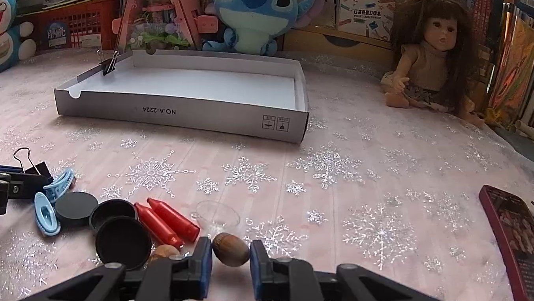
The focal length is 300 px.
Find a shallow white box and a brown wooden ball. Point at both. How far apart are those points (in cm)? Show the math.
Shallow white box: at (256, 86), depth ≈ 42.6 cm
Brown wooden ball: at (230, 250), depth ≈ 14.5 cm
Difference in the image plane ≈ 17.4 cm
Depth difference = 42.6 − 14.5 = 28.1 cm
Distance = √(difference in the image plane² + depth difference²) = √(17.4² + 28.1²) = 33.1 cm
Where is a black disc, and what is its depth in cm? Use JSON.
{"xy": [74, 207], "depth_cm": 18.9}
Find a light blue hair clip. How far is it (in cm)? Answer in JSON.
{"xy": [47, 223], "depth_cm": 17.8}
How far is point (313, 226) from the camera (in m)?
0.203
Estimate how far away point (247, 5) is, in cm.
43.1
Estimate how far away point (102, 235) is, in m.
0.161
